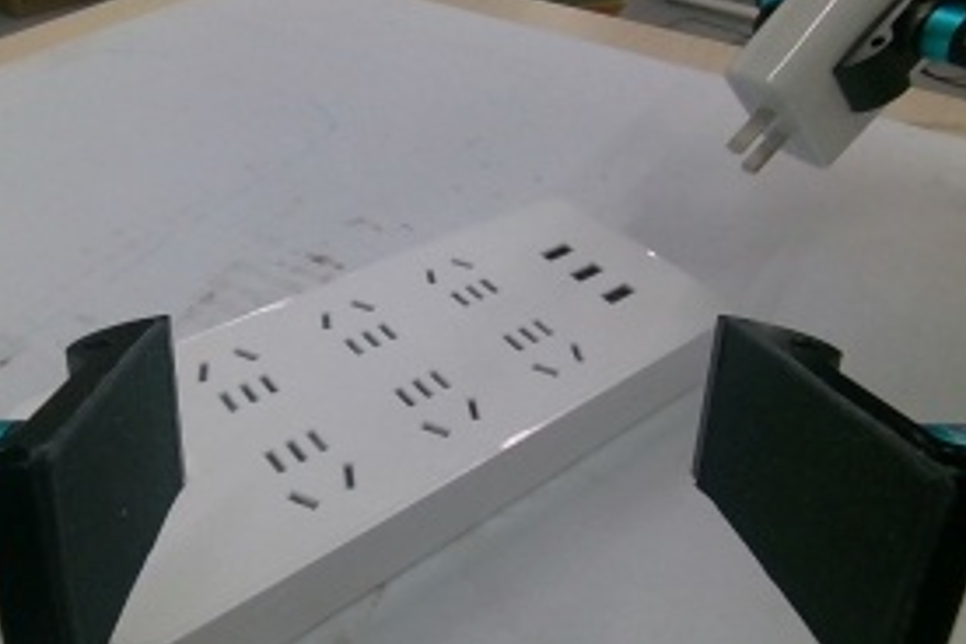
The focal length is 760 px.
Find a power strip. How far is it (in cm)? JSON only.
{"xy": [393, 400], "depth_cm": 21.3}
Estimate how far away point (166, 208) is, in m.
0.333
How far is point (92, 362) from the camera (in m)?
0.090
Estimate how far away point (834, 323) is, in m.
0.296
